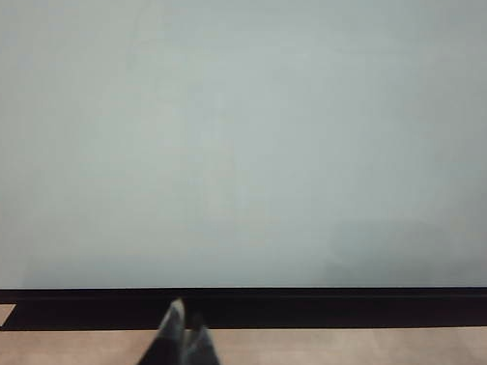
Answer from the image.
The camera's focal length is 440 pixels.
fingers to the whiteboard at pixel (x=167, y=103) how far
A. 20.9 cm
B. 43.9 cm
B

